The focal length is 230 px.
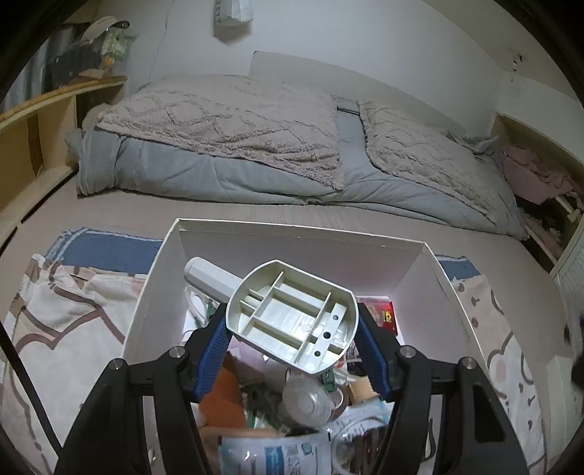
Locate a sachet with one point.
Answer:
(277,457)

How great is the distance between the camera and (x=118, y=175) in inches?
15.97

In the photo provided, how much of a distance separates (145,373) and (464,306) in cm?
50.2

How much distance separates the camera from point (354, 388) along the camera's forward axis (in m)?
0.194

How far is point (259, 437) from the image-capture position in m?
0.135

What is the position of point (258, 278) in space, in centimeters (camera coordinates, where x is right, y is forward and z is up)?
(-1.7, 12.0, -1.5)

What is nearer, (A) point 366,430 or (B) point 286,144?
(A) point 366,430

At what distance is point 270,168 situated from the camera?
0.511 metres

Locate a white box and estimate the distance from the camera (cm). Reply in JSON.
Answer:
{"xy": [299, 252], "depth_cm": 25.6}

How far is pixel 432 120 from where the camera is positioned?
80.8cm

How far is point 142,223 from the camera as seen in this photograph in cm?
38.6

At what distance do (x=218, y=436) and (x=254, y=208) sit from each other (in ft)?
1.496

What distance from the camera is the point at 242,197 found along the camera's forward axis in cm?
50.5

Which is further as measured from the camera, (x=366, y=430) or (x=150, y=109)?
(x=150, y=109)

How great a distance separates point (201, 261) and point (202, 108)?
512mm

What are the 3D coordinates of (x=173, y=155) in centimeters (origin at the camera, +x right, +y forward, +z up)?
(-27.3, 44.1, 22.1)

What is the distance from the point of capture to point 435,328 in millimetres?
221

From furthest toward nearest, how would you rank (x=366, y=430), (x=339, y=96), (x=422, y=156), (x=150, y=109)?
(x=339, y=96)
(x=422, y=156)
(x=150, y=109)
(x=366, y=430)

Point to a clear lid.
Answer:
(307, 402)

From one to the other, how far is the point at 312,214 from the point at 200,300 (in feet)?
1.146
